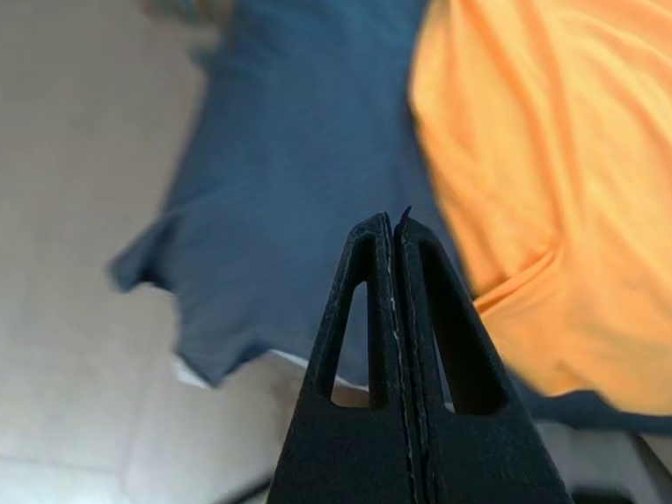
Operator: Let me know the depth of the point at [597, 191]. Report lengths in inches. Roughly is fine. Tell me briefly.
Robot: About 16 inches.
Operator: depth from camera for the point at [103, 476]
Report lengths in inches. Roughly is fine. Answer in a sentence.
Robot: It's about 35 inches away.
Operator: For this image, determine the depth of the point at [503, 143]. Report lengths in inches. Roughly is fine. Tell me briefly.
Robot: 16 inches, roughly.
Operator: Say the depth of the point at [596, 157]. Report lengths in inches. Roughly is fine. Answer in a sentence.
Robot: The camera is 16 inches from the point at [596, 157].
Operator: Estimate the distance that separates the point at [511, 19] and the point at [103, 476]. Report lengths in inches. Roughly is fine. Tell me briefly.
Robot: About 34 inches.
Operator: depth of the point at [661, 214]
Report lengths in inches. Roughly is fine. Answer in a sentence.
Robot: It's 16 inches away.
